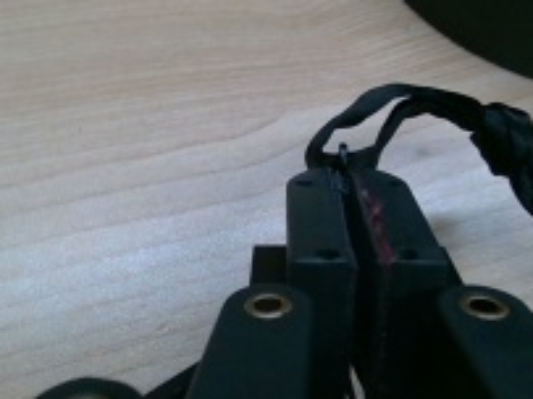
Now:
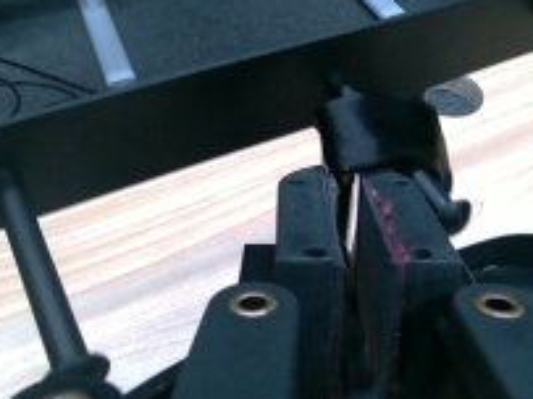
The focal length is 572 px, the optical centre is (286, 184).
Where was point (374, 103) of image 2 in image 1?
moved
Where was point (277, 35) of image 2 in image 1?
out of view
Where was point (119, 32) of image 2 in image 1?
out of view
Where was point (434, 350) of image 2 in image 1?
on the gripper
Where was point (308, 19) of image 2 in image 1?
out of view
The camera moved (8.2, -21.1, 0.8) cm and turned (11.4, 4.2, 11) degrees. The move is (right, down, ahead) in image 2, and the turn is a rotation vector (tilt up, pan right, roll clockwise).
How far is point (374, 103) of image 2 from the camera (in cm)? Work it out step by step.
In image 1: it moved, so can't triangulate
Estimated depth ≈ 9.8 cm
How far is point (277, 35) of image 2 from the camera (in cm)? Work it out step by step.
In image 1: out of view, so can't triangulate
Estimated depth ≈ 147.6 cm
